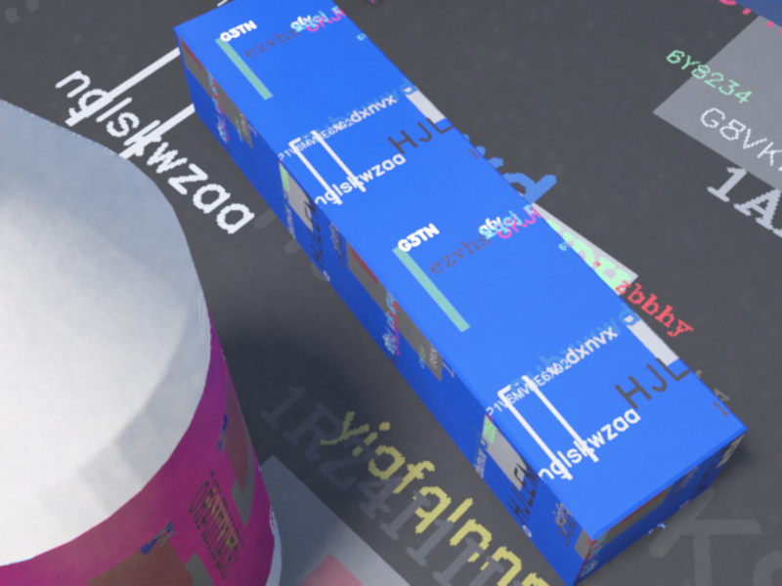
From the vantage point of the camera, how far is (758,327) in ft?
0.880

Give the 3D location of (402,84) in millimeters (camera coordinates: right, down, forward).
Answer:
(3, -57, 271)

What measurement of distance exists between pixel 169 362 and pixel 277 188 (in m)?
0.149

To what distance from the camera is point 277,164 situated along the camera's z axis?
263 millimetres

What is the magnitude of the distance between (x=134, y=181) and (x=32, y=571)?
0.185ft

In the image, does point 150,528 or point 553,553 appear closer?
point 150,528

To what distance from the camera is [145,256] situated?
0.131 metres

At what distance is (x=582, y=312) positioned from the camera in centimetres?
23.0

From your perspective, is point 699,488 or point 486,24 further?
point 486,24

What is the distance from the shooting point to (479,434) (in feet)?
0.753

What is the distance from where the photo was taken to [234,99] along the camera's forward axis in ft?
0.883

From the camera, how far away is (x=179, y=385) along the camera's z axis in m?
0.137

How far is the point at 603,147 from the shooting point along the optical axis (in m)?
0.304

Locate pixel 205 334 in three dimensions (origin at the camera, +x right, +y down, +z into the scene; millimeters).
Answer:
(-28, 6, 148)

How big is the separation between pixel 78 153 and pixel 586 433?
12.7 centimetres

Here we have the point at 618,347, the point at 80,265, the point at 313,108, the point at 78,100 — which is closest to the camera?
the point at 80,265

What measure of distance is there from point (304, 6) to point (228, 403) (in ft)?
0.524
